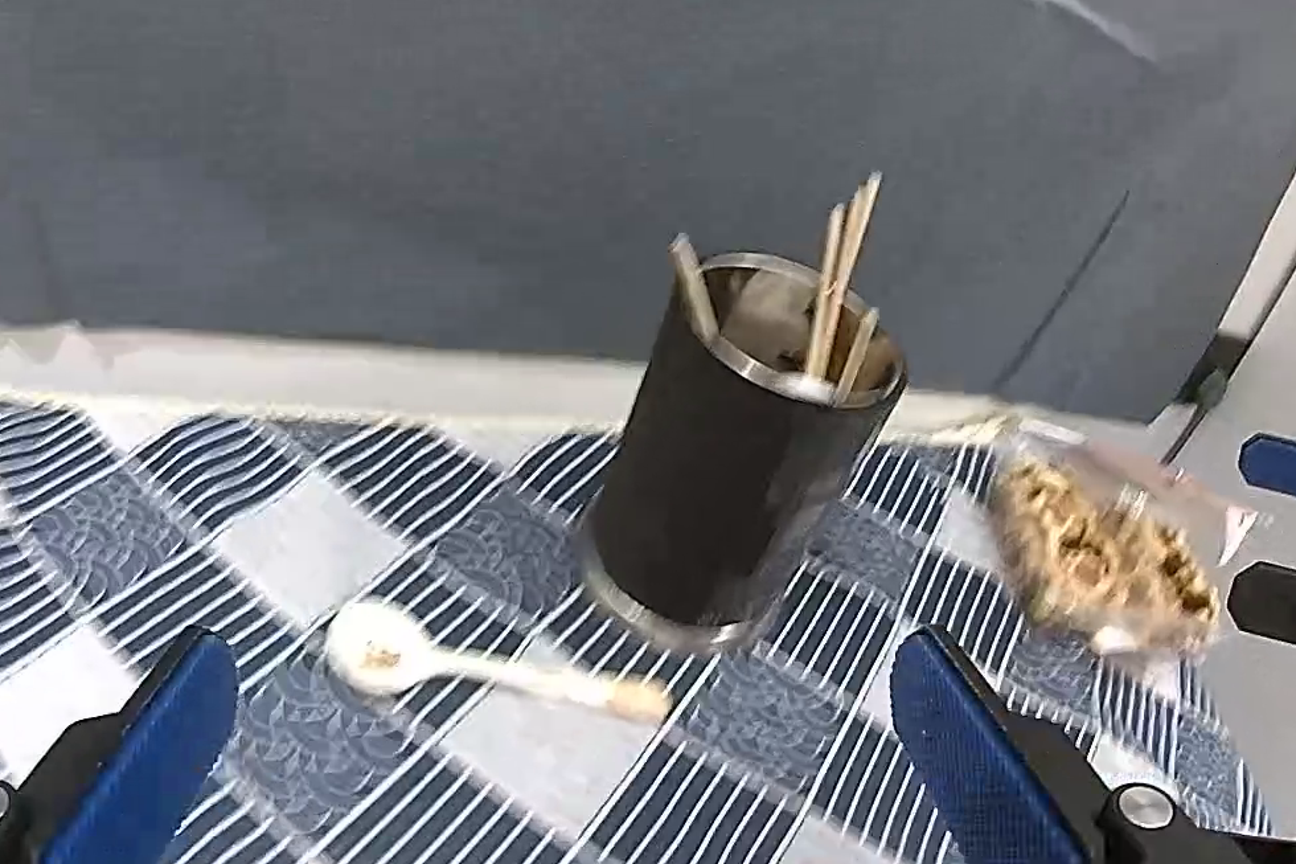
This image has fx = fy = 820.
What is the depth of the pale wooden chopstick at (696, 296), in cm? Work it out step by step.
Actual size ~ 4.3 cm
Endpoints: (678, 234), (710, 342)
Size in the image = sqrt((710 - 678)**2 + (342 - 234)**2) = 113 px
Distance = focal length * actual size / size in the image = 820 * 4.3 / 113 = 31.2 cm
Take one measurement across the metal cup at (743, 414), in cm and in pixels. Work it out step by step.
Actual size ~ 17.9 cm
Endpoints: (624, 619), (815, 292)
Size in the image = sqrt((815 - 624)**2 + (619 - 292)**2) = 379 px
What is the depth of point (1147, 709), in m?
0.395
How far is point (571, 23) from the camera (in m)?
0.373
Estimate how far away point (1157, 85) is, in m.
0.415
